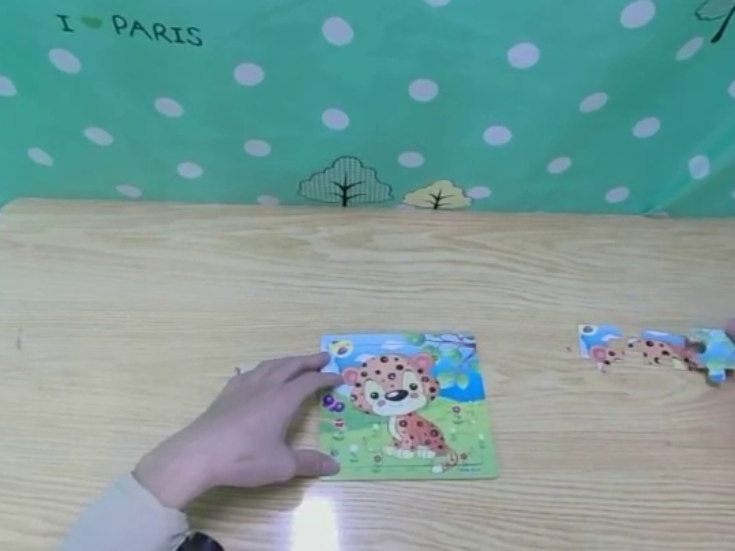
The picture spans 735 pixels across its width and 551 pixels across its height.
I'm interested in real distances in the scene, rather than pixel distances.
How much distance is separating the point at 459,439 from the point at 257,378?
7.12 inches

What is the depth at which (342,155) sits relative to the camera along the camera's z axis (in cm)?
64.1

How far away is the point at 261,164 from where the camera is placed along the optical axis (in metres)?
0.658

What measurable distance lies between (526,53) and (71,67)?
39.3 cm

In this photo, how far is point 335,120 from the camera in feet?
1.952

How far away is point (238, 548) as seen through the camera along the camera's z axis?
0.497 metres

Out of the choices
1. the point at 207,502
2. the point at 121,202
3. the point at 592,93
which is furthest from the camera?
the point at 121,202

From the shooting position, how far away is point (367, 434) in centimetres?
55.5

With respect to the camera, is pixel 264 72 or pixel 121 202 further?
pixel 121 202

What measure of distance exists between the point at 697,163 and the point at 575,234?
14.7cm

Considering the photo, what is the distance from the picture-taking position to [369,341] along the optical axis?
2.014ft

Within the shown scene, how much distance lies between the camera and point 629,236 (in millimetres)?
723

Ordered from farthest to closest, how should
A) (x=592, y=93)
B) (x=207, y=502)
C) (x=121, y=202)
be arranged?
(x=121, y=202) > (x=592, y=93) > (x=207, y=502)

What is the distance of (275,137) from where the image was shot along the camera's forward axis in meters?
0.617

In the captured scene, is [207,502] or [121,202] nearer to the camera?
[207,502]

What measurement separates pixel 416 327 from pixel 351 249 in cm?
12.6

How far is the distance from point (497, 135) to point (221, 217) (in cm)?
32.4

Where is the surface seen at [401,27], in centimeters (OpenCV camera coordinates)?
(2.8, -22.5, 50.5)

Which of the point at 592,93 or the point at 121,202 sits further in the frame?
the point at 121,202

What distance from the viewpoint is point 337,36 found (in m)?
0.515

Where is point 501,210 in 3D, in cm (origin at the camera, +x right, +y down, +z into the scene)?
(15.5, -8.4, 73.4)

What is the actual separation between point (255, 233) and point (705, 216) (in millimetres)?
518

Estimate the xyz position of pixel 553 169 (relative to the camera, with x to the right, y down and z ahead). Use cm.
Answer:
(19.6, -12.5, 66.6)
